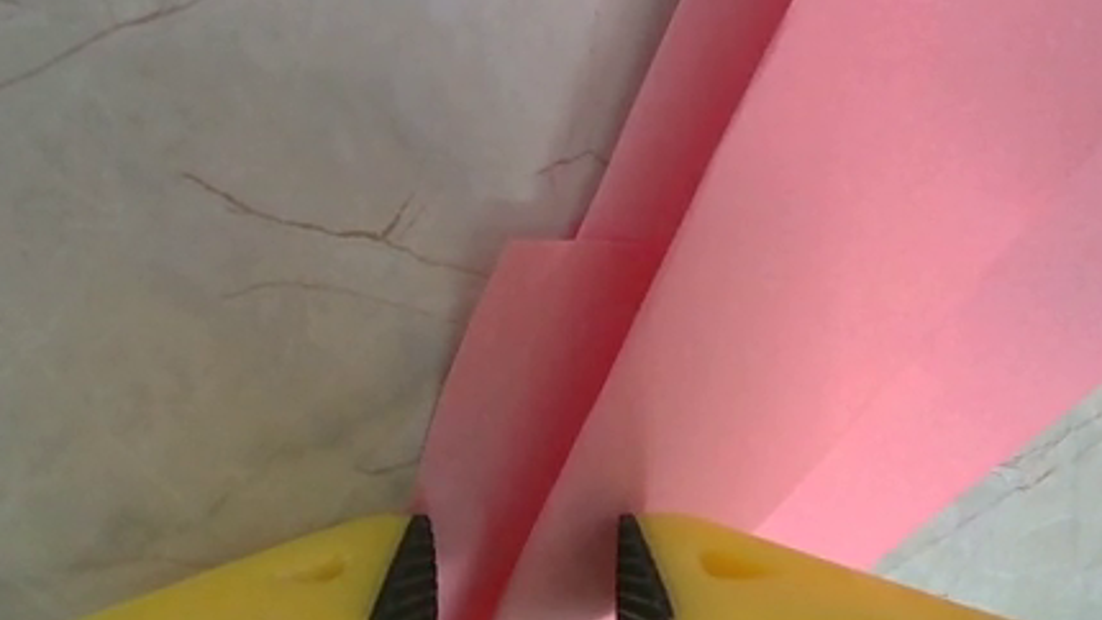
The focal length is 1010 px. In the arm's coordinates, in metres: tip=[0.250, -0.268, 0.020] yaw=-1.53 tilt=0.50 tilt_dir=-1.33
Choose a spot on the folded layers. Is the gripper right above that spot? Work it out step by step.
Folded layers: at (939, 78)
Where the gripper would land: (502, 538)
Error right in the picture ≈ 0.047 m
Error up in the picture ≈ 0.040 m
Picture right, in the arm's axes = (cos(yaw), sin(yaw)) = (cos(-1.53), sin(-1.53)) = (0.041, -0.999)
Picture up, in the arm's axes = (-sin(yaw), cos(yaw)) = (0.999, 0.041)
Move = error right · picture right + error up · picture up = 0.047 · (0.041, -0.999) + 0.040 · (0.999, 0.041) = (0.042, -0.045) m
New position = tip + move = (0.250, -0.268) + (0.042, -0.045) = (0.292, -0.313) m
Distance to move = √(0.042² + (-0.045)²) = 0.062 m
Lined up (within 0.02 m)? 0.062 ≥ 0.02, so no
